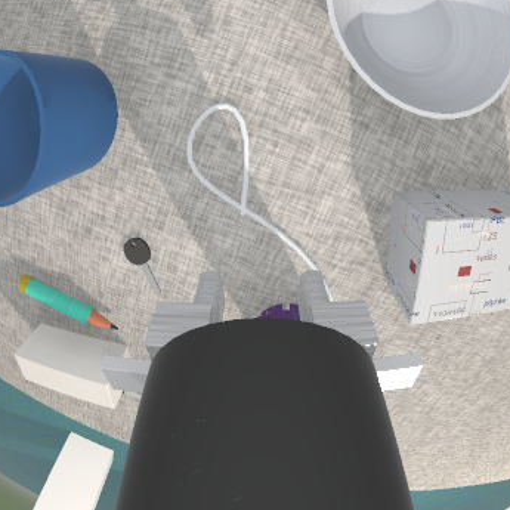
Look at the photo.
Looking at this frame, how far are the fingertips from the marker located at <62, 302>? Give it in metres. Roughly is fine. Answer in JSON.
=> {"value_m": 0.20}
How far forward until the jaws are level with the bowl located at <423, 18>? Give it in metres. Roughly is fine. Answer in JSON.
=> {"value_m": 0.09}
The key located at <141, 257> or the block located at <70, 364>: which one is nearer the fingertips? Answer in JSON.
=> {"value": "key"}
